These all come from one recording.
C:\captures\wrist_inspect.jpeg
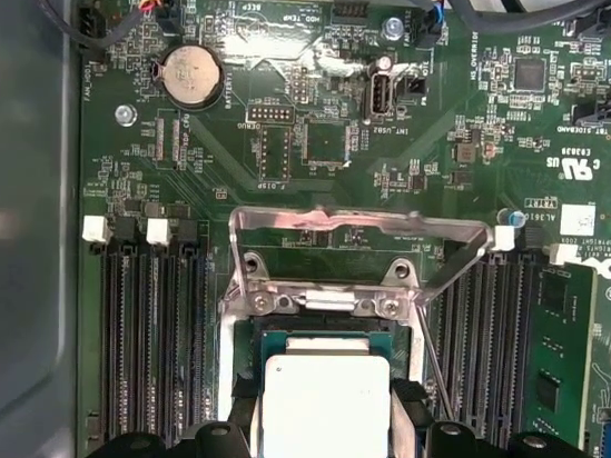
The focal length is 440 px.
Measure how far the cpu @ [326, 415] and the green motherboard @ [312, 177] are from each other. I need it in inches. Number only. 3.3
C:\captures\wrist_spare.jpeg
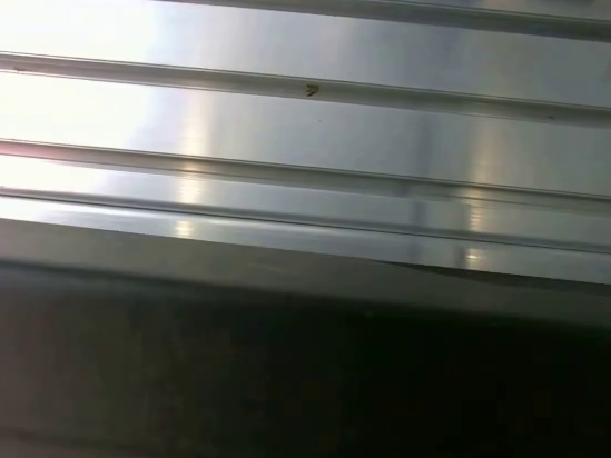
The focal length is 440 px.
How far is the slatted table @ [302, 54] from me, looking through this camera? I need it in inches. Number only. 7.9
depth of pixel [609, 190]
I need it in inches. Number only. 7.9
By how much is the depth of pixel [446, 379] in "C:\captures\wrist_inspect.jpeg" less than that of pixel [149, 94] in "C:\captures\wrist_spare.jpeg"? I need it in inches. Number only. 1.2
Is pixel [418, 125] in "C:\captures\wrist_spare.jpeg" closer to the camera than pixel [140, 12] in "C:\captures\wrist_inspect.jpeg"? no
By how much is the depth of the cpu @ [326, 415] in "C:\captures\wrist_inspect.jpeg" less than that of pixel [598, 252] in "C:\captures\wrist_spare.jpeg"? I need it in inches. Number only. 2.0
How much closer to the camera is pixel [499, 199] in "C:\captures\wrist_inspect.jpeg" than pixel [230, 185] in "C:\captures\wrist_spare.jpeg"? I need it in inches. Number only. 1.4
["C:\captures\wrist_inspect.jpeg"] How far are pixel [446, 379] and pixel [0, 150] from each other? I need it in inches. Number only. 6.5
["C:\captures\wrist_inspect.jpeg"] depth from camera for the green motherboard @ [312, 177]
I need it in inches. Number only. 6.4
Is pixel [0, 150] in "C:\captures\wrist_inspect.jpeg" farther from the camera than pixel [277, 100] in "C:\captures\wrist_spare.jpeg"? no
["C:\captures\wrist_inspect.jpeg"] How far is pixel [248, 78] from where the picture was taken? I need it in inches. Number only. 6.2
